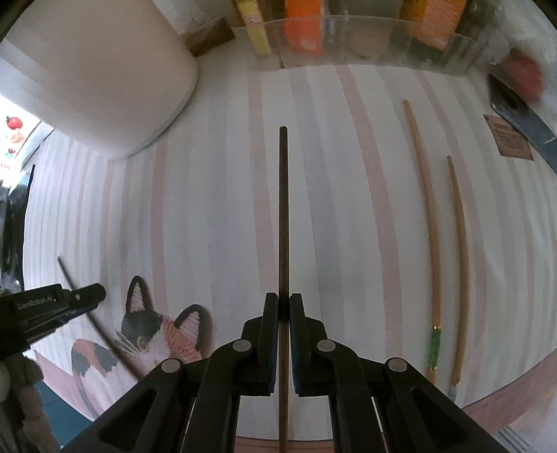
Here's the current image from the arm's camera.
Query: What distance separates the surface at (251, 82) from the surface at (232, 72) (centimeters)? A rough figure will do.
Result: 3 cm
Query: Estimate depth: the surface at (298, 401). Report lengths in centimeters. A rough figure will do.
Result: 15 cm
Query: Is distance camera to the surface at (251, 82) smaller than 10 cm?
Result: no
